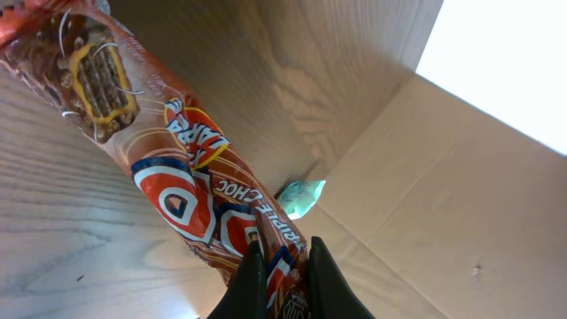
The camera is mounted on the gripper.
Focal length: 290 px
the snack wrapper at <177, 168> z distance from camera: 0.08 m
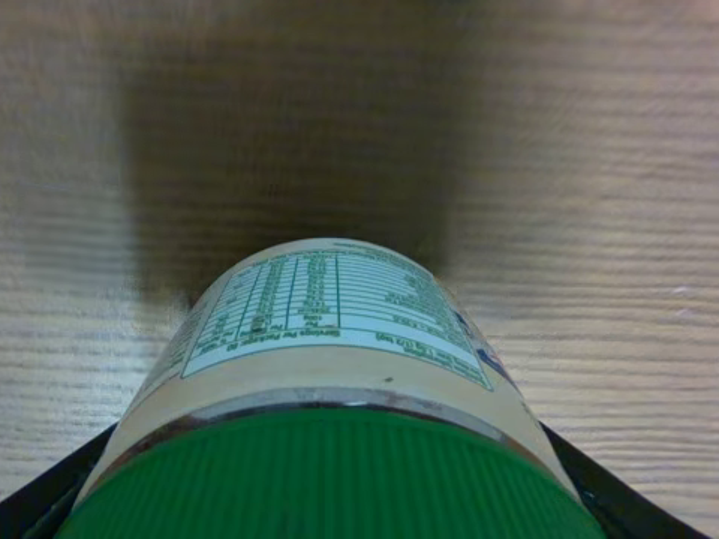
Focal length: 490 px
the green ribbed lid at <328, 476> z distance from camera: 0.05 m
